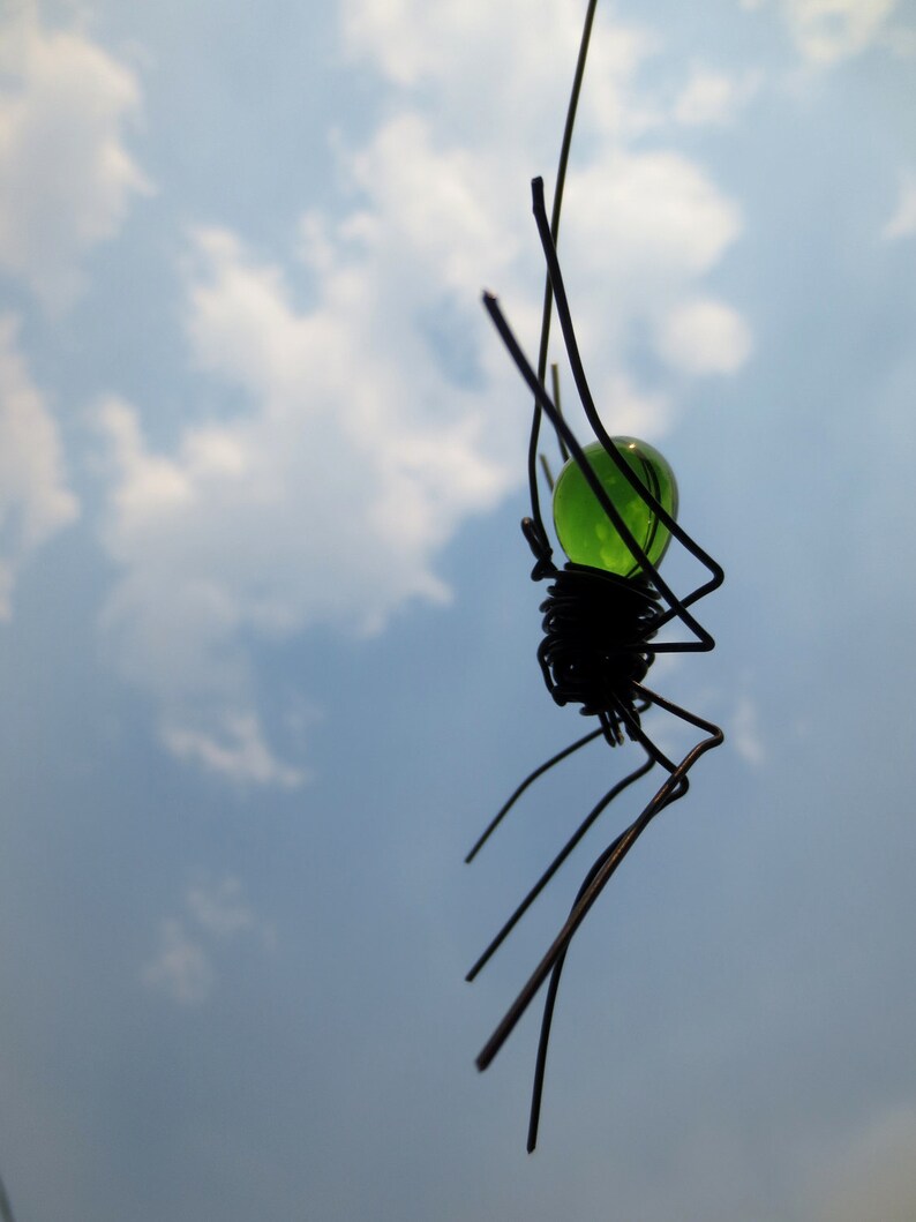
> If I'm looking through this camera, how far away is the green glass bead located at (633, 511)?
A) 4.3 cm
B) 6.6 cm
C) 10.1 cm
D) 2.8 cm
C
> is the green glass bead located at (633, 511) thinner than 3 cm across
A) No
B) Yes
B
